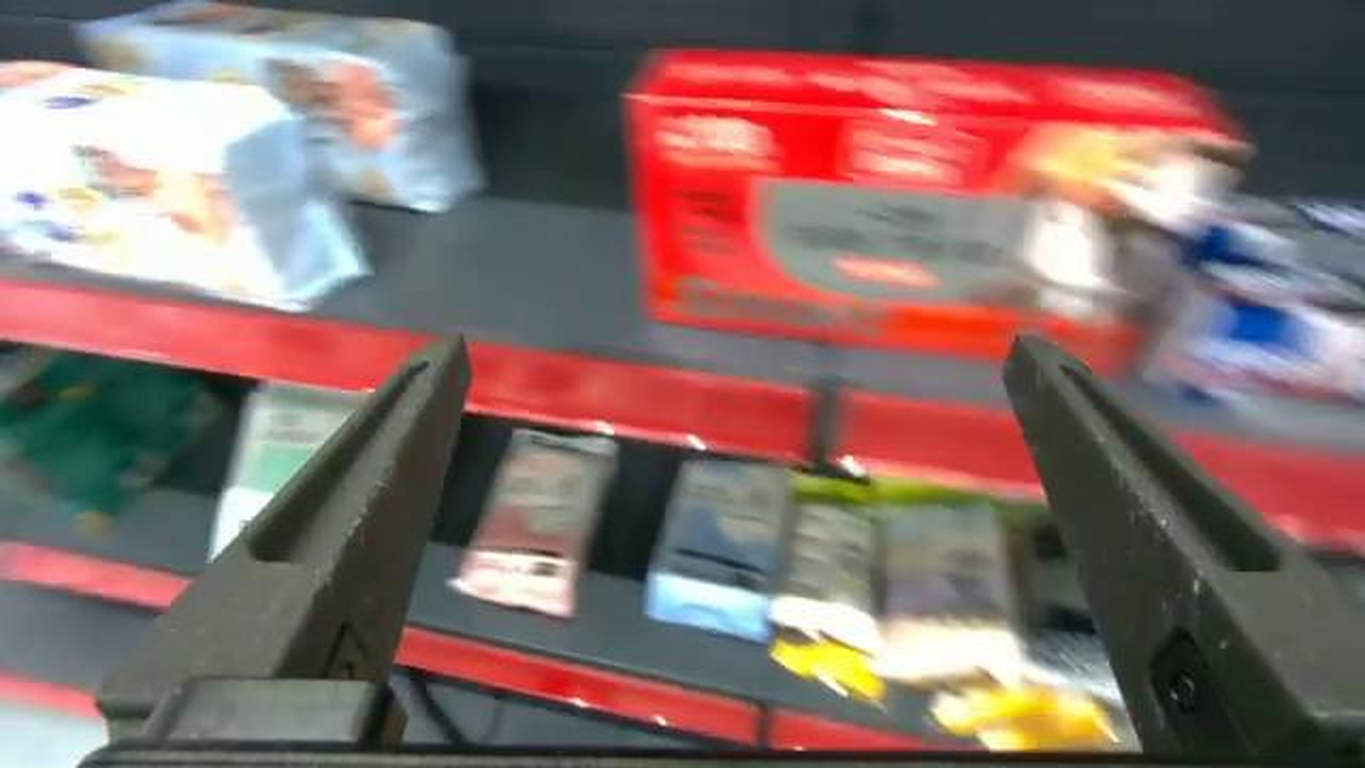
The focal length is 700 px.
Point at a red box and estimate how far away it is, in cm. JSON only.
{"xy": [907, 203], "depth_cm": 29.9}
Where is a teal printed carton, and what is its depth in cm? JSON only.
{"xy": [367, 73], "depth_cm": 40.3}
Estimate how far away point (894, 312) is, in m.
0.34
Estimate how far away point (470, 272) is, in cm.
41.2
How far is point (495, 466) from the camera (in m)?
0.81
